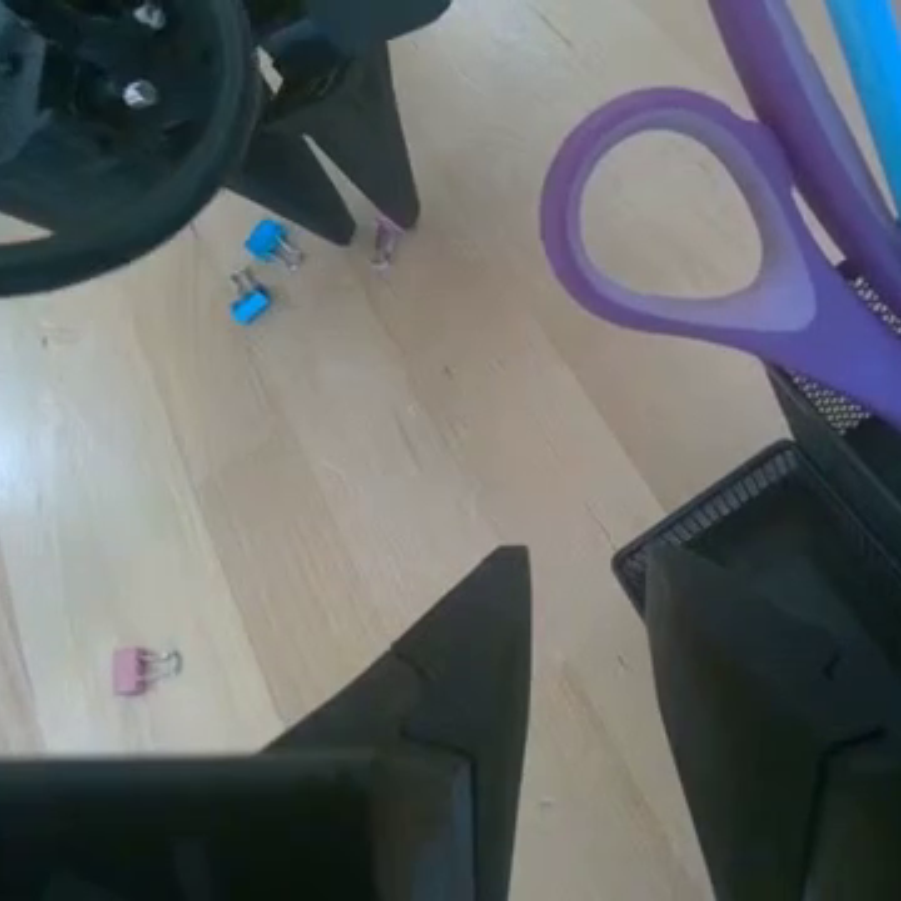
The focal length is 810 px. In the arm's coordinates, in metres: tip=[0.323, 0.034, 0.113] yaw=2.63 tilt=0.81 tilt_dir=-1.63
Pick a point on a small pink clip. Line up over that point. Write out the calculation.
Small pink clip: at (143, 666)
Where the gripper would land: (758, 664)
Error right in the picture ≈ -0.208 m
Error up in the picture ≈ 0.005 m
Picture right, in the arm's axes = (cos(yaw), sin(yaw)) = (cos(2.63), sin(2.63)) = (-0.872, 0.490)
Picture up, in the arm's axes = (-sin(yaw), cos(yaw)) = (-0.490, -0.872)
Move = error right × picture right + error up × picture up = -0.208 × (-0.872, 0.490) + 0.005 × (-0.490, -0.872) = (0.179, -0.106) m
New position = tip + move = (0.323, 0.034) + (0.179, -0.106) = (0.502, -0.072) m
Distance to move = √(0.179² + (-0.106)²) = 0.208 m
Lined up to begin with (within 0.02 m)? 0.208 ≥ 0.02, so no
